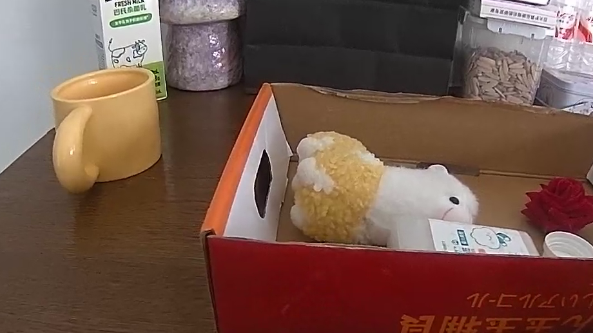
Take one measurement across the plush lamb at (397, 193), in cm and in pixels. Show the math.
Real size ≈ 12.0 cm
Opposite edges: (292, 183), (478, 202)
Apparent size = √((478 − 292)² + (202 − 183)²) = 187 px
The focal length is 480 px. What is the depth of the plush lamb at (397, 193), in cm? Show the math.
Distance from the camera = focal length × real size ÷ apparent size = 480 × 12.0 ÷ 187 = 30.8 cm
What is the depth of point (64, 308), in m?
0.259
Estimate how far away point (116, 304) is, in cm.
26.6
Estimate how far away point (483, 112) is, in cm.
38.9
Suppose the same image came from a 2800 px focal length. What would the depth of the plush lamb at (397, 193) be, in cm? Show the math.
Distance from the camera = focal length × real size ÷ apparent size = 2800 × 12.0 ÷ 187 = 179.7 cm
